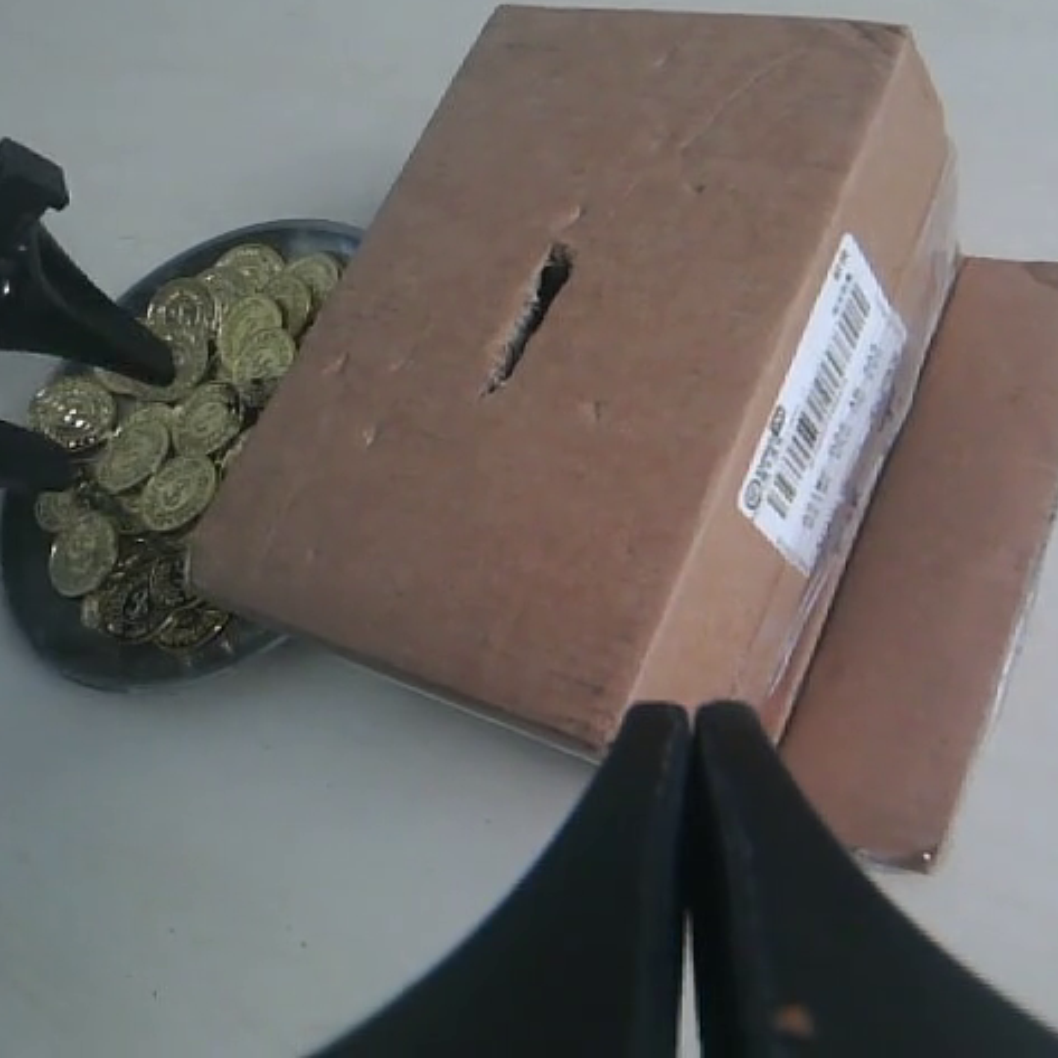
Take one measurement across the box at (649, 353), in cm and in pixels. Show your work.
Actual size ≈ 15.6 cm
Edges: (365, 243), (888, 446)
Size in the image = √((888 - 365)² + (446 - 243)²) = 561 px
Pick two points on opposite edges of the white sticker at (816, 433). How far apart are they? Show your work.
Actual size ≈ 7.4 cm
Edges: (773, 542), (877, 282)
Size in the image = √((877 - 773)² + (542 - 282)²) = 280 px
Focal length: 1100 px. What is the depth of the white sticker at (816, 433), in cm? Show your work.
Depth = focal length × actual size / size in the image = 1100 × 7.4 / 280 = 29.1 cm
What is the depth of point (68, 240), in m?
0.535
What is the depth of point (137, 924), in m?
0.363
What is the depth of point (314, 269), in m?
0.459
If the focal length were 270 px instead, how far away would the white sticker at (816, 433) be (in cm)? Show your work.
Depth = focal length × actual size / size in the image = 270 × 7.4 / 280 = 7.1 cm
